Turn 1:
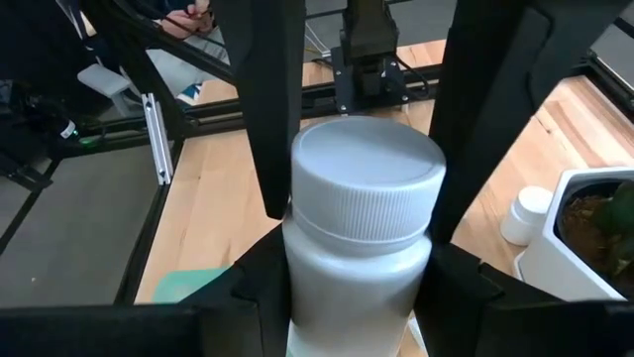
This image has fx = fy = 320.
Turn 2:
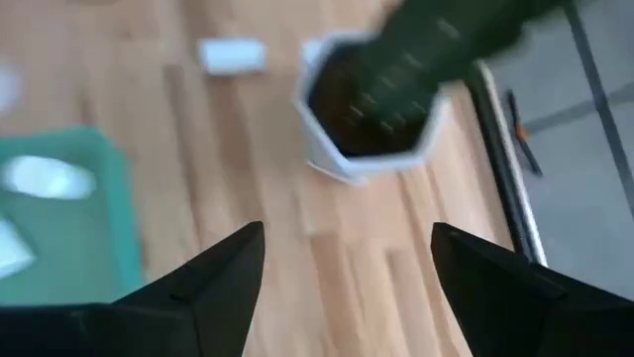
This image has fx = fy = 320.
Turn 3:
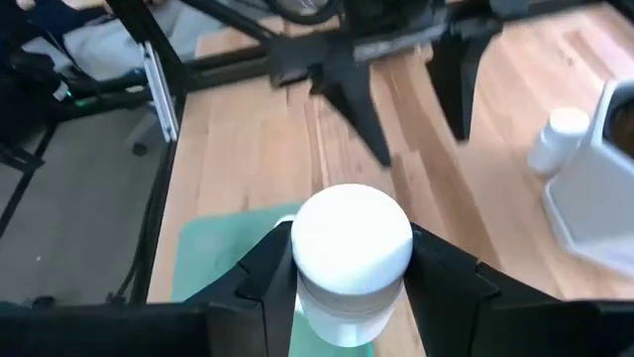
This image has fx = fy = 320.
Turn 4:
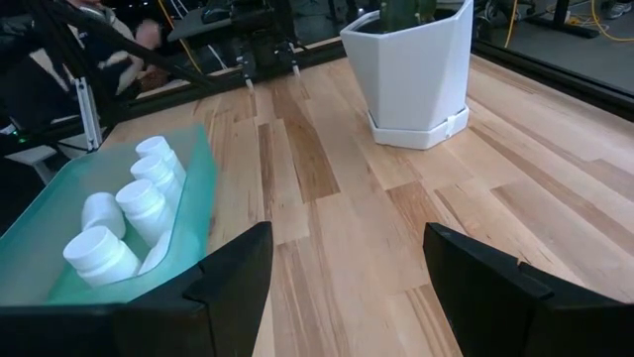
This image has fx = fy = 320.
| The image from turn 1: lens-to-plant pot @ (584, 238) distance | 26.1 centimetres |
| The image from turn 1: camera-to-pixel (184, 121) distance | 59.8 centimetres |
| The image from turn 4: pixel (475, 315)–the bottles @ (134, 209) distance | 31.8 centimetres |
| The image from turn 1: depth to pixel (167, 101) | 55.8 centimetres |
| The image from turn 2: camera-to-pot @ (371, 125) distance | 28.7 centimetres |
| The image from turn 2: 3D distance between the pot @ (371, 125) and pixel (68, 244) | 36.0 centimetres |
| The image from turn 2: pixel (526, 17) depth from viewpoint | 13.7 centimetres |
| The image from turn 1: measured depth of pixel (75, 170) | 198.6 centimetres |
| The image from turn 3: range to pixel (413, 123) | 45.5 centimetres |
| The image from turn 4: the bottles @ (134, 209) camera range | 30.7 centimetres |
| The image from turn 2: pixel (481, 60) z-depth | 17.0 centimetres |
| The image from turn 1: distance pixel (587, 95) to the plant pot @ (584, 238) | 37.8 centimetres |
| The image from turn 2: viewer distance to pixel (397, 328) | 40.5 centimetres |
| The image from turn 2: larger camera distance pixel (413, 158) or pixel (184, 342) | pixel (413, 158) |
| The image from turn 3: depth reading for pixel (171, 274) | 39.4 centimetres |
